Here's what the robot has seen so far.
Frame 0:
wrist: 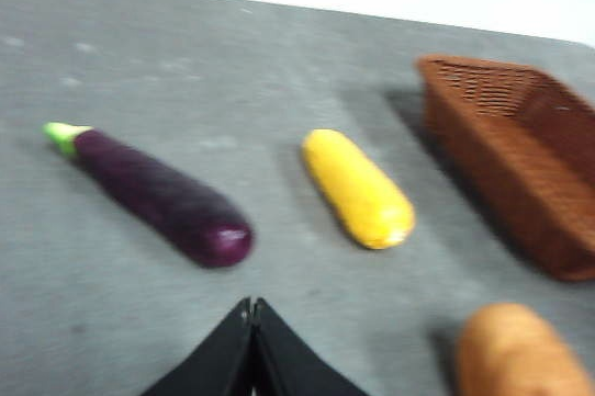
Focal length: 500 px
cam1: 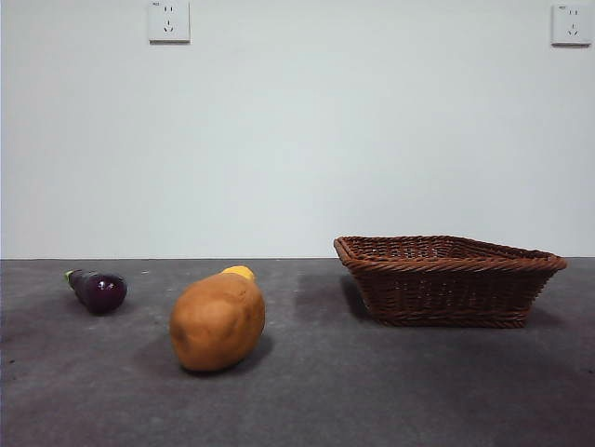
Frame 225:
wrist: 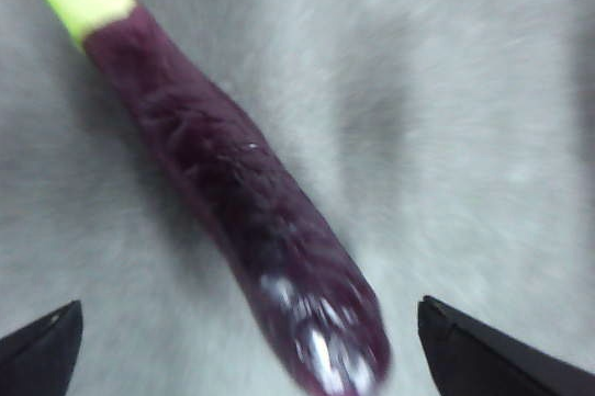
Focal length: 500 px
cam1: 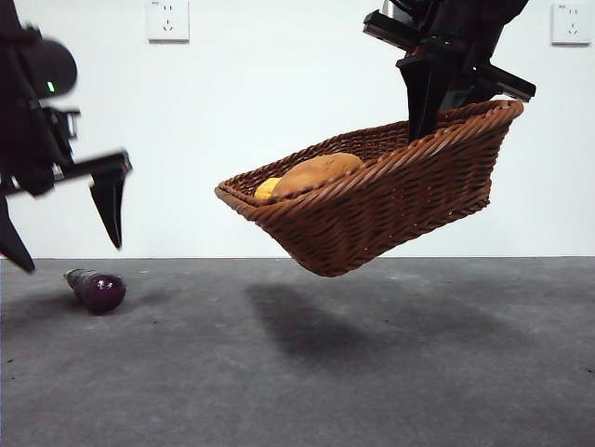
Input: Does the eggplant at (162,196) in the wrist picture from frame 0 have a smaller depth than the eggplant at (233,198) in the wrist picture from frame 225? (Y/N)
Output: N.
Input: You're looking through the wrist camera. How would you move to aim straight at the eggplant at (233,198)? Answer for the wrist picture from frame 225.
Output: Left: 0.6 cm; up: 2.0 cm.
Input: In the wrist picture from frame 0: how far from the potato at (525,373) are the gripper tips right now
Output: 18.3 cm.
